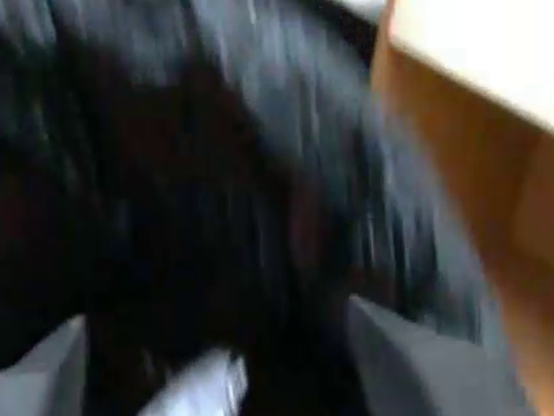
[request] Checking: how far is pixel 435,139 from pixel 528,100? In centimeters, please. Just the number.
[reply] 20.9
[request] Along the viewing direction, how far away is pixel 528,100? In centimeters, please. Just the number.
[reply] 58.4
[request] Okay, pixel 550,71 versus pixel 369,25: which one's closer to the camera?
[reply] pixel 550,71
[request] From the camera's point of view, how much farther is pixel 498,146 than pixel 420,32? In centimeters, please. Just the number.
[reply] 18.9
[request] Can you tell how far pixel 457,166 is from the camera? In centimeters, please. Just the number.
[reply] 83.2
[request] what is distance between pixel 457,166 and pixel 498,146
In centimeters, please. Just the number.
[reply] 6.7
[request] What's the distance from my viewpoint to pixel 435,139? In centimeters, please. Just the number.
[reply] 79.1
